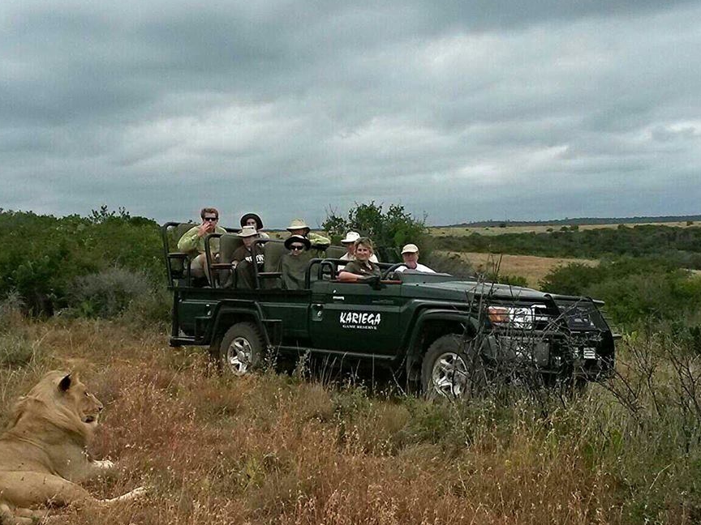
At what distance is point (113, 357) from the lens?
10895mm

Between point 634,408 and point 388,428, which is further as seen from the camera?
point 388,428

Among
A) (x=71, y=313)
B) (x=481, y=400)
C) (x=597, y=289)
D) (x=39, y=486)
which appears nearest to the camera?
(x=39, y=486)

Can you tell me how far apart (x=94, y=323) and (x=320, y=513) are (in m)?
9.43

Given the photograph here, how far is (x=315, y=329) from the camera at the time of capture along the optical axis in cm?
896

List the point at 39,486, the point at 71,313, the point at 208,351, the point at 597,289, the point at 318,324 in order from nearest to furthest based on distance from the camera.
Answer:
the point at 39,486
the point at 318,324
the point at 208,351
the point at 71,313
the point at 597,289

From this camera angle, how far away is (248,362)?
9605 mm

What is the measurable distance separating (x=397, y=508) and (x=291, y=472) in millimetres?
1016

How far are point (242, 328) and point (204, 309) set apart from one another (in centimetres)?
81

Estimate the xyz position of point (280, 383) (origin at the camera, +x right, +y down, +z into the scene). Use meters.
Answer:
(-0.74, 1.28, 8.64)

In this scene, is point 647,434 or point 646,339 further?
point 646,339

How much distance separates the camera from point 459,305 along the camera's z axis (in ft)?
25.2

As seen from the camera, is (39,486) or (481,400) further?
(481,400)

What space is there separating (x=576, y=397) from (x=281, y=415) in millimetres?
2489

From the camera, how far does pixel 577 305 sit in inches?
293

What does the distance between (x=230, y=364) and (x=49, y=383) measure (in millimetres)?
3704

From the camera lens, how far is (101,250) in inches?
667

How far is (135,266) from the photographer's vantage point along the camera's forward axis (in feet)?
54.8

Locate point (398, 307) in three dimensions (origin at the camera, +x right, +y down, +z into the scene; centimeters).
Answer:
(48, 45, 818)

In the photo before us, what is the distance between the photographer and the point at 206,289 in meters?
10.4

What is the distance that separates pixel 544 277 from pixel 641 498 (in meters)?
23.3

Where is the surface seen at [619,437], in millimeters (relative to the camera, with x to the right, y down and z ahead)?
(1790, 1164, 5465)

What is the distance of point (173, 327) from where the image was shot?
10824 millimetres
